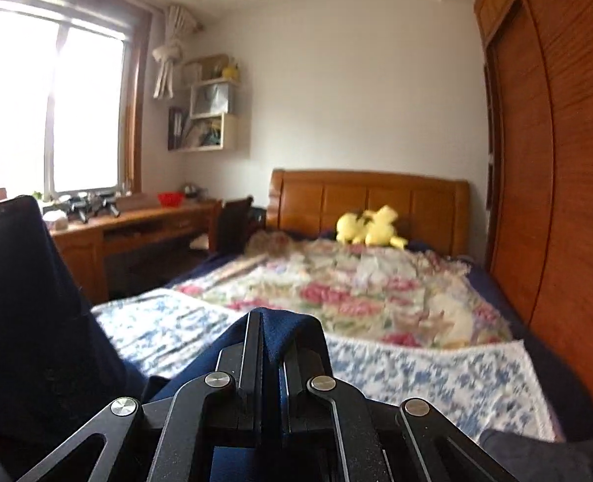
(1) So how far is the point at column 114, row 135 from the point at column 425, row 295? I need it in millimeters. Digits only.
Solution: 2244
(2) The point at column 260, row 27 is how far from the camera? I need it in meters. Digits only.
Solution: 2.111
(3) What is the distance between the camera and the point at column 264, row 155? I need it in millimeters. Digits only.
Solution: 2335
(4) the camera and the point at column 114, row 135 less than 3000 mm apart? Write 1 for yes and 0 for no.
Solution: 1
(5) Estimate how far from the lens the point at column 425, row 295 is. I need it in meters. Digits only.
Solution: 1.250
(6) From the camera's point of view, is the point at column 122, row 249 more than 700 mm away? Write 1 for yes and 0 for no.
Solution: 1
